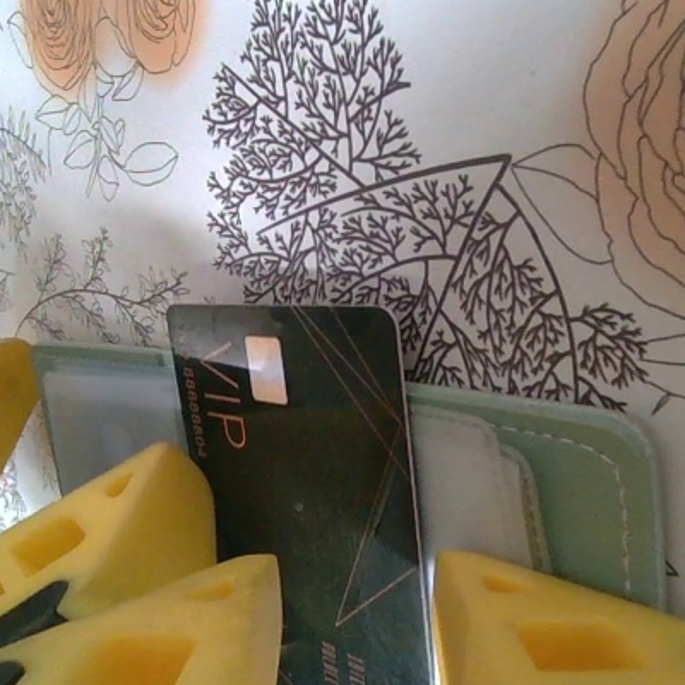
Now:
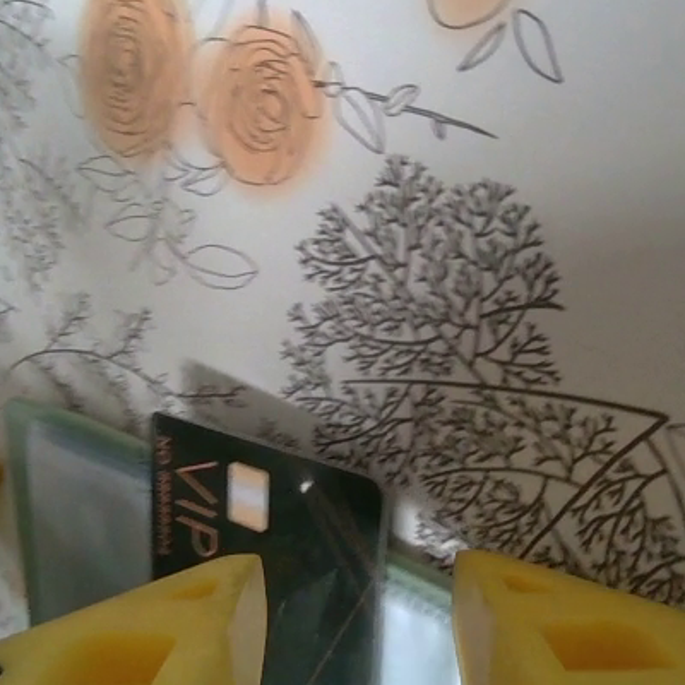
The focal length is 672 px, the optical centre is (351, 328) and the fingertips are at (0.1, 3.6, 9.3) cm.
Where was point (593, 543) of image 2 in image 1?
[475, 312]
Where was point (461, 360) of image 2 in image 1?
[341, 171]
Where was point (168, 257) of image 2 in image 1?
[112, 171]
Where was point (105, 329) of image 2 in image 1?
[77, 262]
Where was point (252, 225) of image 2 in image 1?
[167, 111]
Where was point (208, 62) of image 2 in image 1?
out of view
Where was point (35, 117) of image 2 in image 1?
out of view
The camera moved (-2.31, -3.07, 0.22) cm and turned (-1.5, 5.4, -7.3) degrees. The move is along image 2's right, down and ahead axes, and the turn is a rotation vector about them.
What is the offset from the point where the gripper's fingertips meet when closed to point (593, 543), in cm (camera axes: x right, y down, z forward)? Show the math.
Match in image 1: (475, 312)
Lens distortion: small
With the camera's turn undone = (475, 312) rotated by (1.5, -5.4, 7.3) degrees = (413, 306)
Parallax in y = 306 - 543 = -237 px
Pixels from centre = 306 - 328 = -22 px
Depth = (focal length * move down - pixels from centre * move ahead) / parallax = (672 * (-3.07) - (-22) * 0.22) / (-237) = (-2063.04 - (-4.84)) / (-237) = -2058.2 / (-237) = 8.7 cm
Right of the camera = (x - centre x) * depth / focal length = (593 - 351) * 8.7 / 672 = 3.1 cm
Down from the camera = (y - centre y) * depth / focal length = (543 - 328) * 8.7 / 672 = 2.8 cm
Offset = (right, down, depth) - fingertips = (3.1, 2.8, 8.7) - (0.1, 3.6, 9.3) = (3.0, -0.8, -0.6) cm
Between the fingers? maybe
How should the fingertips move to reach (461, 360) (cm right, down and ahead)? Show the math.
Match in image 1: (341, 171)
Lens distortion: small
With the camera's turn undone = (341, 171) rotated by (1.5, -5.4, 7.3) degrees = (299, 148)
Parallax in y = 148 - 360 = -212 px
Pixels from centre = 148 - 328 = -180 px
Depth = (focal length * move down - pixels from centre * move ahead) / parallax = (672 * (-3.07) - (-180) * 0.22) / (-212) = (-2063.04 - (-39.6)) / (-212) = -2023.44 / (-212) = 9.5 cm
Right of the camera = (x - centre x) * depth / focal length = (461 - 351) * 9.5 / 672 = 1.6 cm
Down from the camera = (y - centre y) * depth / focal length = (360 - 328) * 9.5 / 672 = 0.5 cm
Offset = (right, down, depth) - fingertips = (1.6, 0.5, 9.5) - (0.1, 3.6, 9.3) = (1.5, -3.1, 0.2) cm
Between the fingers? no
